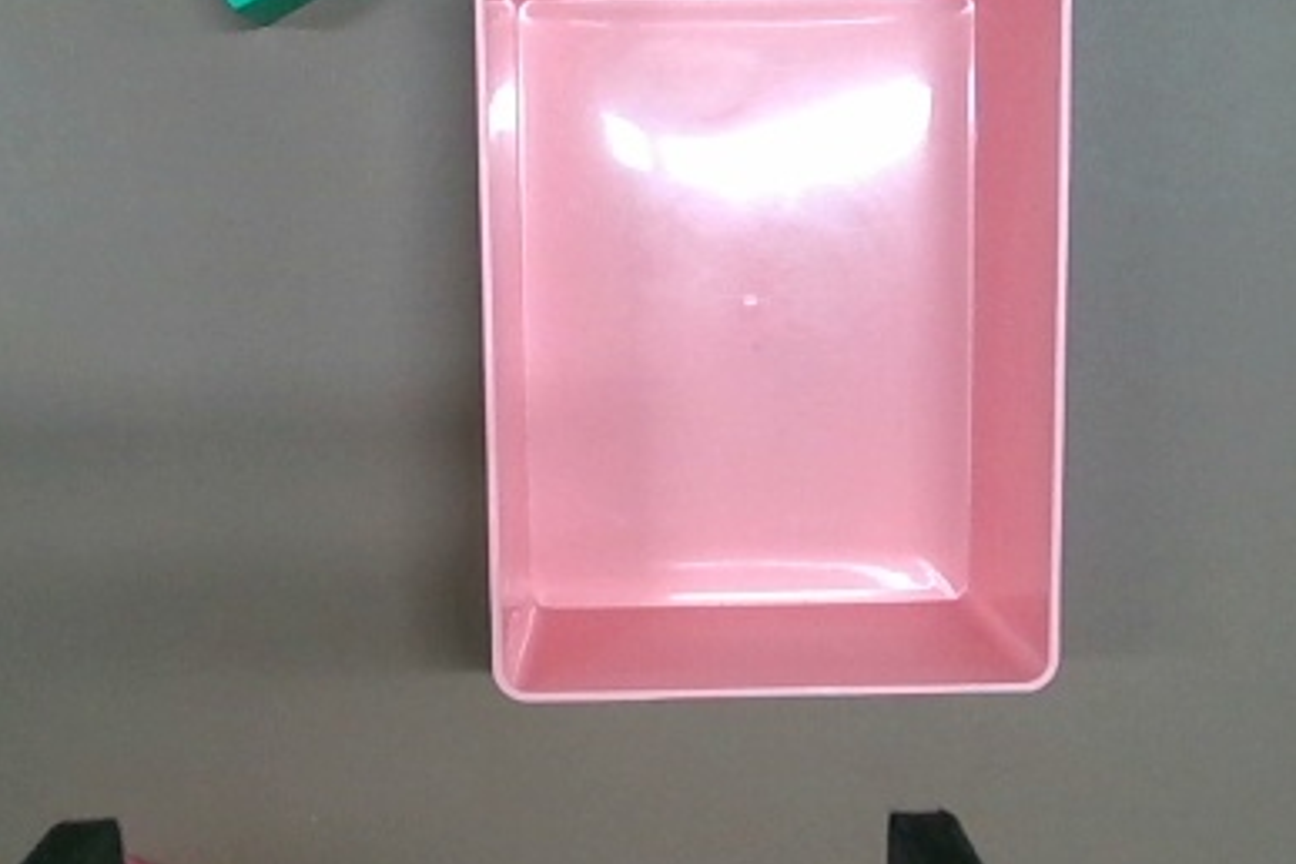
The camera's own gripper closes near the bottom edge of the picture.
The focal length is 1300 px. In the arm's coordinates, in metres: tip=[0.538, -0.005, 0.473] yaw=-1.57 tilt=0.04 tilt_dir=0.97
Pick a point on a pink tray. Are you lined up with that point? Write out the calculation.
Pink tray: at (497, 293)
Going straight down, the gripper lands at: (591, 393)
Gap right in the image: about -0.042 m
Gap up in the image: about 0.051 m
Image right, in the arm's axes = (cos(yaw), sin(yaw)) = (cos(-1.57), sin(-1.57)) = (0.001, -1.000)
Image up, in the arm's axes = (-sin(yaw), cos(yaw)) = (1.000, 0.001)
Move = gap right * image right + gap up * image up = -0.042 * (0.001, -1.000) + 0.051 * (1.000, 0.001) = (0.051, 0.042) m
New position = tip + move = (0.538, -0.005) + (0.051, 0.042) = (0.589, 0.037) m
Length of the move = sqrt(0.051^2 + 0.042^2) = 0.066 m
Lined up (within 0.02 m)? 0.066 >= 0.02, so no
